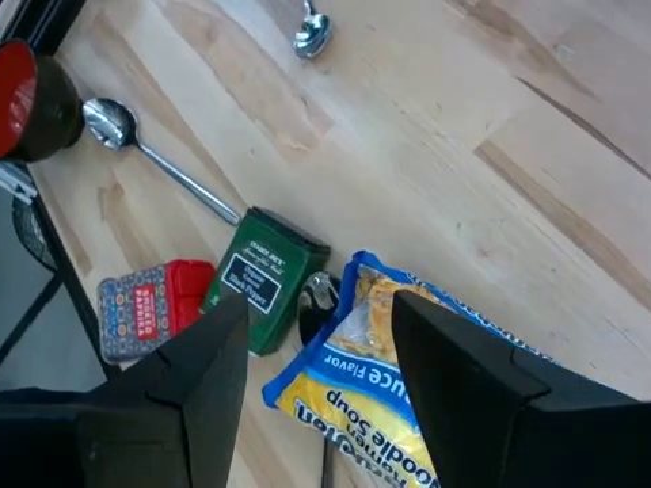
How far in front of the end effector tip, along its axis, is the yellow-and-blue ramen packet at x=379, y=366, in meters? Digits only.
0.09
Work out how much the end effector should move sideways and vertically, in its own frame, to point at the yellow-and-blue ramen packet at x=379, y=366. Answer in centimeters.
3 right, 8 down
